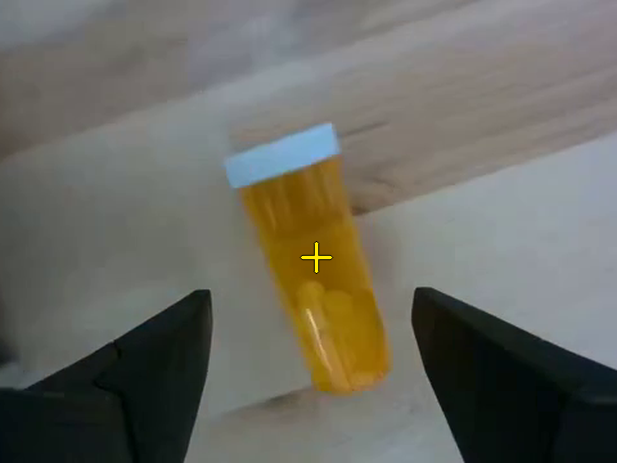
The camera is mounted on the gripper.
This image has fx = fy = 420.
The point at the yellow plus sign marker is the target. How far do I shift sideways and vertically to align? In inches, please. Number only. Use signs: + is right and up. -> 0.0, 0.5
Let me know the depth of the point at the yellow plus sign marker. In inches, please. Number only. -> 4.2
